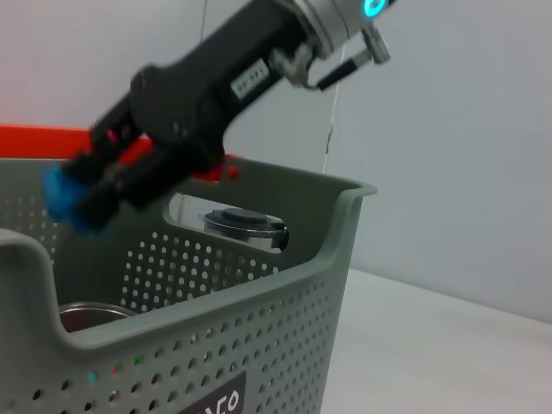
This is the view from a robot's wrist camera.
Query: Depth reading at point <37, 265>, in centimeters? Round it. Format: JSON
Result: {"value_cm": 17}
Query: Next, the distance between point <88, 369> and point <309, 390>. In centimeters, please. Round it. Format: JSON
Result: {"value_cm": 20}
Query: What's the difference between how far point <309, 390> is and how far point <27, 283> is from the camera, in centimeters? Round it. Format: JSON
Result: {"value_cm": 20}
